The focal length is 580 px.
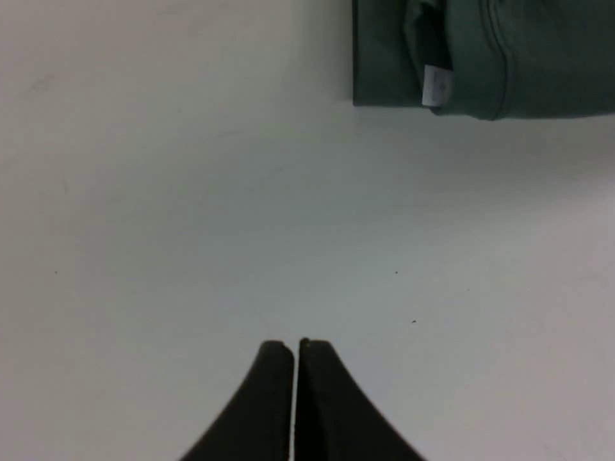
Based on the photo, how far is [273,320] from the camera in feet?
1.011

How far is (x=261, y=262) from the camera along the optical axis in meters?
0.309

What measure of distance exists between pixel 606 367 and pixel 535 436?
51mm

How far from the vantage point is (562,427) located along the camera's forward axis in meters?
0.305

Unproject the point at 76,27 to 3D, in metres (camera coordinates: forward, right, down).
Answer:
(0.314, -0.126, -0.111)

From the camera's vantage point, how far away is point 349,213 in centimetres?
31.0

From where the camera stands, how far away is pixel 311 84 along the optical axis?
31.2 cm

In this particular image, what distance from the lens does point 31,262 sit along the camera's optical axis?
0.311m

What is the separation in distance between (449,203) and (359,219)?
48mm

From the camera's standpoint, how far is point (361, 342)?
307 millimetres

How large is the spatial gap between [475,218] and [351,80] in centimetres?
9.8

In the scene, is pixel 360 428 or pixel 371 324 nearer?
pixel 360 428

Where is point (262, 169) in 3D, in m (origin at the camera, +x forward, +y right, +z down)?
(0.311, -0.024, -0.033)

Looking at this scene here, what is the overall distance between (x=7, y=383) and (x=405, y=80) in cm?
26.7

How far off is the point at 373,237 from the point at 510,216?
0.236ft

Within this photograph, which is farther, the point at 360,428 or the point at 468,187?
the point at 468,187

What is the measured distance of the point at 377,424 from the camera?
83 mm

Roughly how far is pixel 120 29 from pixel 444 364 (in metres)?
0.250

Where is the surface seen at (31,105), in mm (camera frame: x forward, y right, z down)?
(313, -152, -69)

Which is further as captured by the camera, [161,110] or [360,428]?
[161,110]

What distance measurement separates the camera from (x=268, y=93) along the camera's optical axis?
312 millimetres
